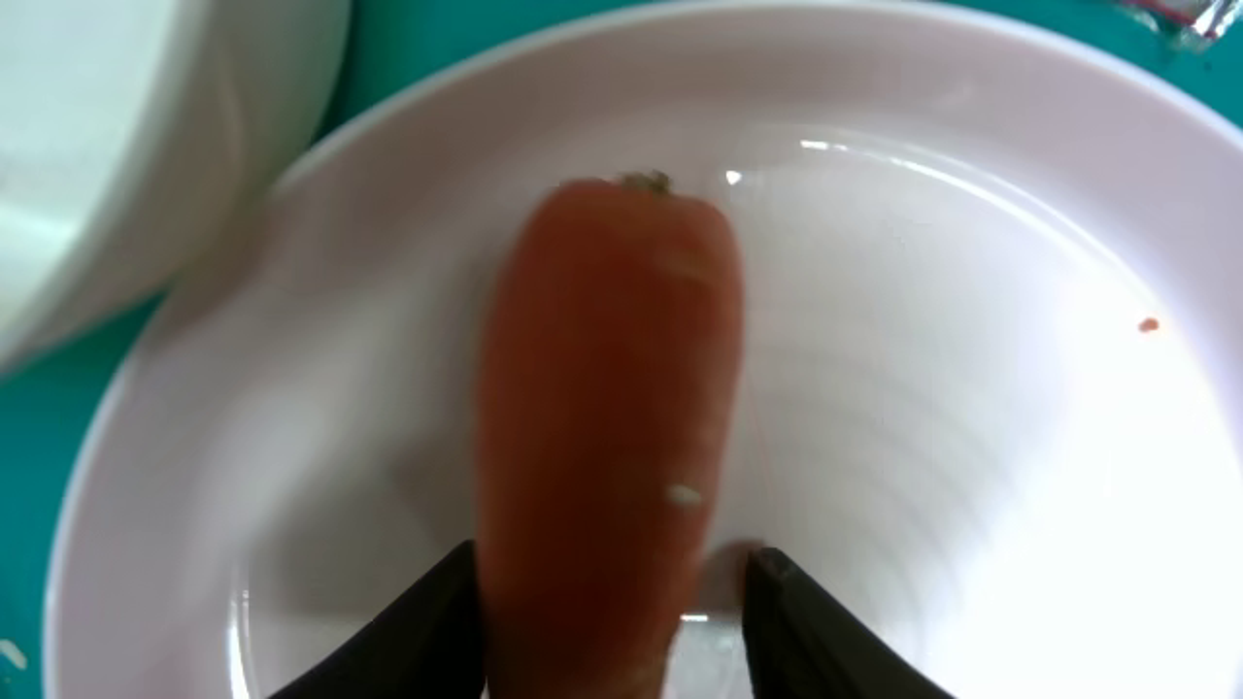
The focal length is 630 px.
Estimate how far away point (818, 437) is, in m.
0.095
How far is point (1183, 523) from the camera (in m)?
0.097
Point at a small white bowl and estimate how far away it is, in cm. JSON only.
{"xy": [166, 90], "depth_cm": 8.3}
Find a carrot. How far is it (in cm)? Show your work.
Position in the image: (614, 323)
Edges: (478, 436), (723, 436)
Span in the image = 723 - 478 = 245 px
Real span: about 3.5 cm
Distance = focal length * real span / span in the image = 630 * 3.5 / 245 = 9.0 cm
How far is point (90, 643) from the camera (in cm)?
8.2
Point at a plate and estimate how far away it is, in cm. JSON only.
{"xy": [974, 185], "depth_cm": 8.6}
